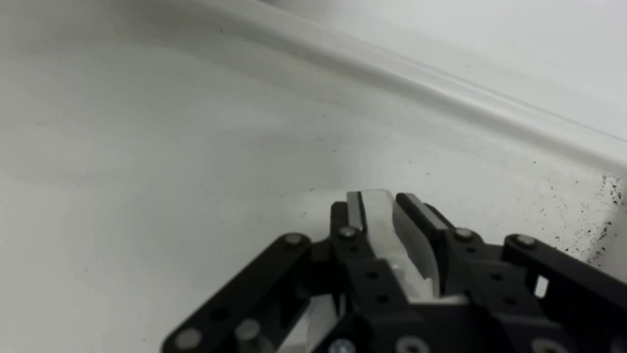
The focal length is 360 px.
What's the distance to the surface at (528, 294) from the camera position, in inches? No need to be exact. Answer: 4 in
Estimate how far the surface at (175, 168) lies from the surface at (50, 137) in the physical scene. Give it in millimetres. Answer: 67 mm
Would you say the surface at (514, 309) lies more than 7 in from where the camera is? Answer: No
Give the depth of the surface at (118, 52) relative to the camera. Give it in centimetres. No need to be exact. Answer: 19 cm
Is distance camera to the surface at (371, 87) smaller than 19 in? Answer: Yes
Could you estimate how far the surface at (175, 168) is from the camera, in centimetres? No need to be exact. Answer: 20 cm
